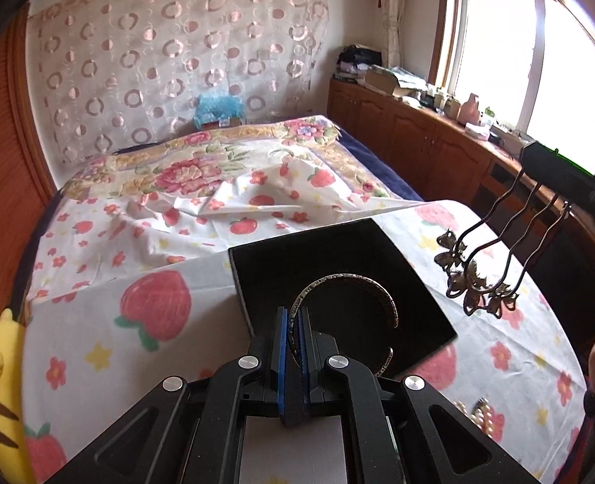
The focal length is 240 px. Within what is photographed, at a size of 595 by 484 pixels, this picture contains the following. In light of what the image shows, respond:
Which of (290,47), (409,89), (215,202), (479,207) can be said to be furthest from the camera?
(290,47)

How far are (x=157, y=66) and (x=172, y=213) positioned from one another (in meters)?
1.404

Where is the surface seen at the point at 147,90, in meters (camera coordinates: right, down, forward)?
(-1.062, -1.108, 1.260)

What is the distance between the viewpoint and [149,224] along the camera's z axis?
56.3 cm

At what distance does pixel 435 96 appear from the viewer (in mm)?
1307

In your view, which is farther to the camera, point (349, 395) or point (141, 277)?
point (141, 277)

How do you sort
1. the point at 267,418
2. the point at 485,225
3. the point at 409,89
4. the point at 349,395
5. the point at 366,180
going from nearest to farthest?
the point at 349,395 → the point at 267,418 → the point at 485,225 → the point at 366,180 → the point at 409,89

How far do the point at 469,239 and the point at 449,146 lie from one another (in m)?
1.120

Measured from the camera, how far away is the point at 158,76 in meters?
1.230

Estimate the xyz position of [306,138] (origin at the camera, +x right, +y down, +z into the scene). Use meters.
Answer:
(0.045, -0.522, 1.155)

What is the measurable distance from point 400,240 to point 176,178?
0.860m

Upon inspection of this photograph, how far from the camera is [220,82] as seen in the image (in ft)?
4.958

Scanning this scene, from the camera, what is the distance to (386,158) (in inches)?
62.21

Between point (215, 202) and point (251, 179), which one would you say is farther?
point (251, 179)

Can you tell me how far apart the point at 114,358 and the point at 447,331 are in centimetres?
26.7

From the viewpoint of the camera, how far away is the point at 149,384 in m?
0.142

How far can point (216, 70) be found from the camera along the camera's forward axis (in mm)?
1432

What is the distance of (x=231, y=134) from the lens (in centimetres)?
111.4

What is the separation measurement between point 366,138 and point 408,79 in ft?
1.932

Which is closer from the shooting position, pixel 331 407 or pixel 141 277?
pixel 331 407

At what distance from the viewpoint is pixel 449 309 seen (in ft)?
0.699

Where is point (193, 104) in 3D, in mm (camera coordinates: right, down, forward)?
(-784, -1059, 1534)

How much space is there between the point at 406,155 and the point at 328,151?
662 millimetres
